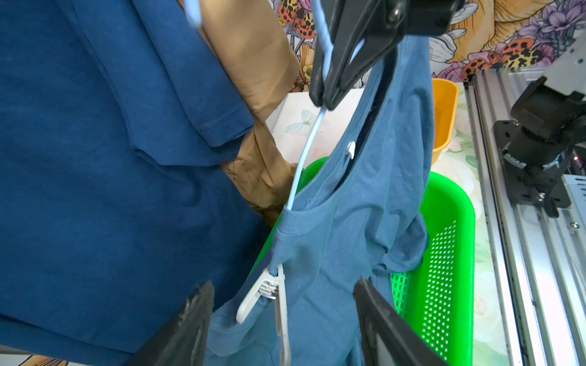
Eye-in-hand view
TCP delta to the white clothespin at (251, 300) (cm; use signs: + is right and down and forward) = -2.7, 6.2, 3.8
